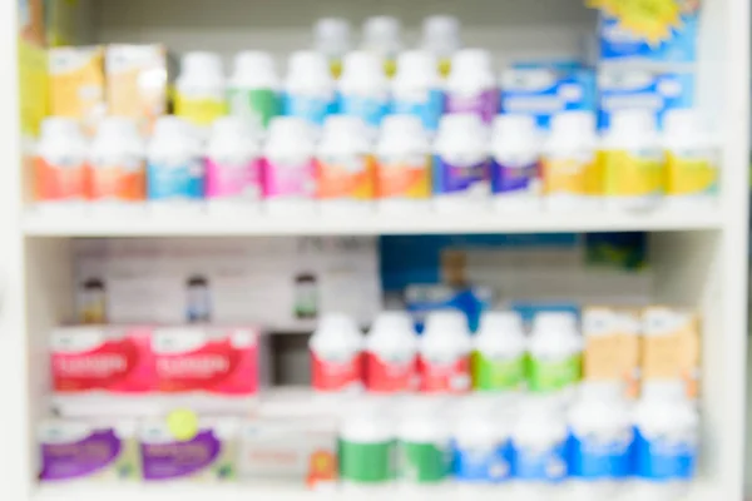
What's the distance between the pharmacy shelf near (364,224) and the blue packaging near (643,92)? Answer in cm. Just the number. 38
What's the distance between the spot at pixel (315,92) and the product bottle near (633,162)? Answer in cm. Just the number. 37
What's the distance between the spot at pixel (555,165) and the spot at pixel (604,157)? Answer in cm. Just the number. 6
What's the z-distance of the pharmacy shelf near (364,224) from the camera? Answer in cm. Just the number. 159
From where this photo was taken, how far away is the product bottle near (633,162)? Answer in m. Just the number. 1.59
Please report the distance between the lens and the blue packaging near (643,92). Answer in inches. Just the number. 66
